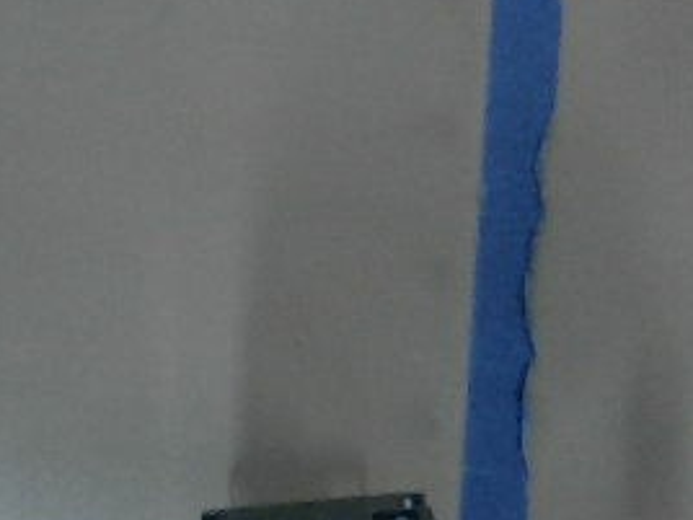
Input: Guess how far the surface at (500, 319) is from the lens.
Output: Roughly 7.0 in
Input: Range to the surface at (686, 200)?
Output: Roughly 7.0 in
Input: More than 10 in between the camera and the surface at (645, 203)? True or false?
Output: False
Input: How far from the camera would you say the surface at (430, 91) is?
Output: Roughly 6.9 in
